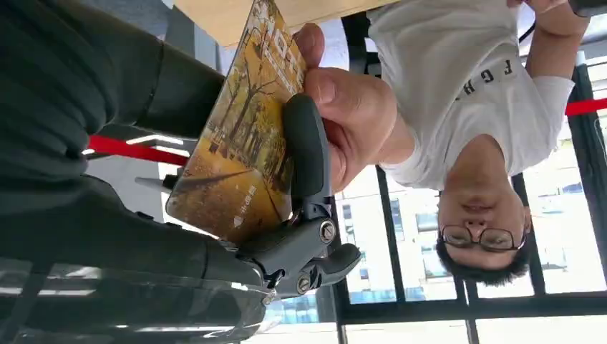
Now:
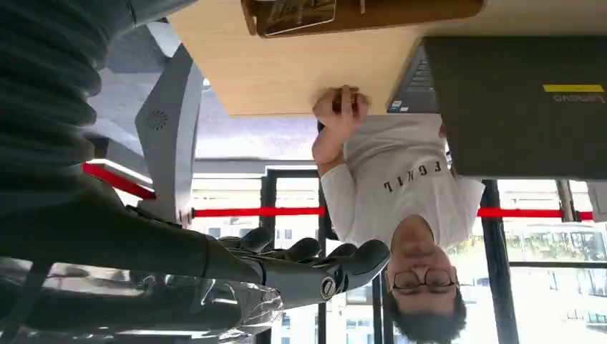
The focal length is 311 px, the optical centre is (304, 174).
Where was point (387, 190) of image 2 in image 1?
[444, 102]
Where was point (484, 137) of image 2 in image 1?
out of view
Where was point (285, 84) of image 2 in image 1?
out of view
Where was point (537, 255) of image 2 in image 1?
out of view
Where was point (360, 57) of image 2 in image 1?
out of view
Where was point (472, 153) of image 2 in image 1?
out of view
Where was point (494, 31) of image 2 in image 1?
out of view
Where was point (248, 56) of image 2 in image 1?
out of view
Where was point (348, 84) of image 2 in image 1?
out of view
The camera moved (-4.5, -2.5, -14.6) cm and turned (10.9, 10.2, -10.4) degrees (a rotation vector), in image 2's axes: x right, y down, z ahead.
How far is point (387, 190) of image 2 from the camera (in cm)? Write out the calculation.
In image 1: (444, 102)
Lens distortion: small
Corrected for the turn = (444, 102) rotated by (-10.9, -10.2, 10.4) degrees = (385, 184)
Parallax in y = 184 - 190 = -6 px, too small to triangulate
Estimated depth ~ 95.5 cm
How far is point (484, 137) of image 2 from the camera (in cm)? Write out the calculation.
In image 1: out of view, so can't triangulate
Estimated depth ~ 37.3 cm
